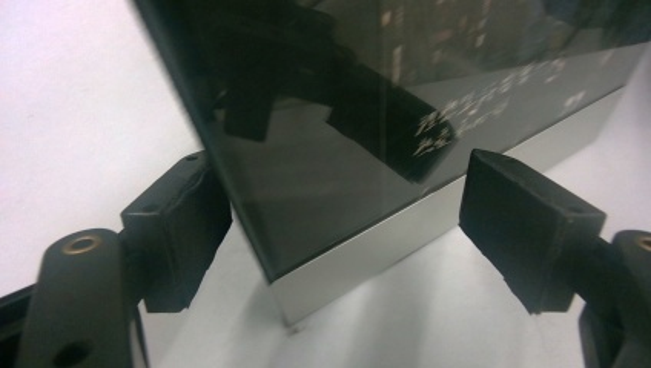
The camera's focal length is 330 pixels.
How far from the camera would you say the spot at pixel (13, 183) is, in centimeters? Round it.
14 cm.

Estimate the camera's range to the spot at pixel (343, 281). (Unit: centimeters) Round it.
11 cm.

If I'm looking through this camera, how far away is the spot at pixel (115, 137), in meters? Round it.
0.16 m.

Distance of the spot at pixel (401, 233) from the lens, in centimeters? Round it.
11 cm.

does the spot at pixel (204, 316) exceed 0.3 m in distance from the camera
No.

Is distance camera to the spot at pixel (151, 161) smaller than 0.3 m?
Yes.

